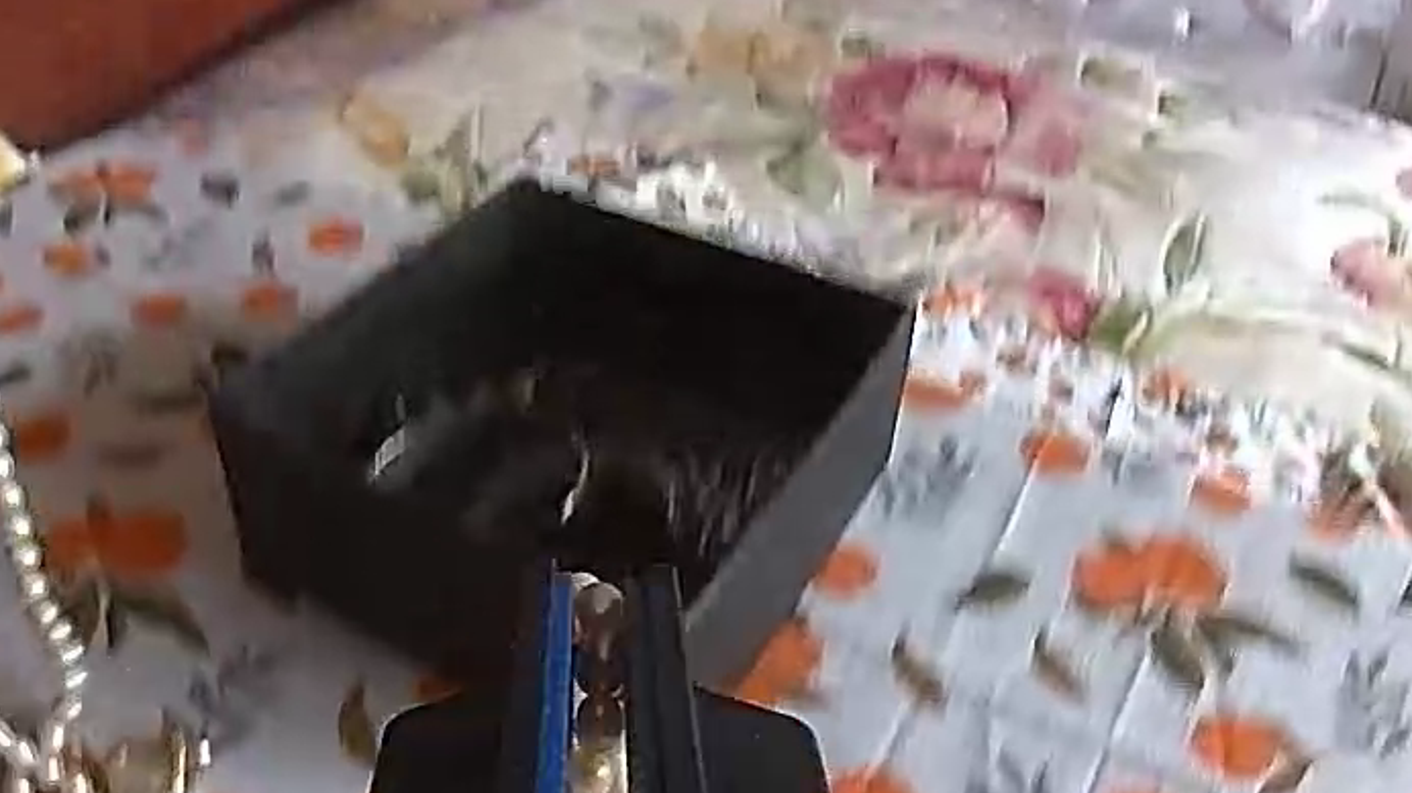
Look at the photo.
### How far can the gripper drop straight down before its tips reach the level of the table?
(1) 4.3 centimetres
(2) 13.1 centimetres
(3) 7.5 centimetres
2

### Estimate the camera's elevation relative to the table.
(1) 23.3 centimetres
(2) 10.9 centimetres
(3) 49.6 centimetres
1

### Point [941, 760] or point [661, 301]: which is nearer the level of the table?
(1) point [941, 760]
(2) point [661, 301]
1

